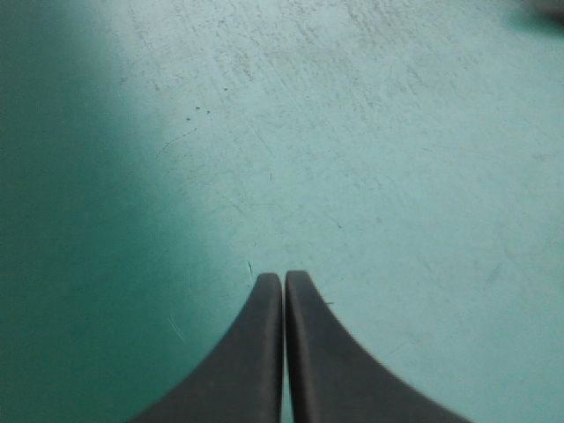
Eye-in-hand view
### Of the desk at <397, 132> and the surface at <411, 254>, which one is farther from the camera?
desk at <397, 132>

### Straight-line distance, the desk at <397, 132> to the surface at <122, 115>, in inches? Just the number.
8.5

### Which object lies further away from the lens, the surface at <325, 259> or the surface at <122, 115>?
surface at <122, 115>

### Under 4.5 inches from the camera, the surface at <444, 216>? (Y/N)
N

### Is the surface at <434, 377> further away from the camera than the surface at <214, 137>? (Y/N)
N

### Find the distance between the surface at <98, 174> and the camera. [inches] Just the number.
12.6

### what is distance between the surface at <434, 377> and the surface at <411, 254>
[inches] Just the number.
2.8

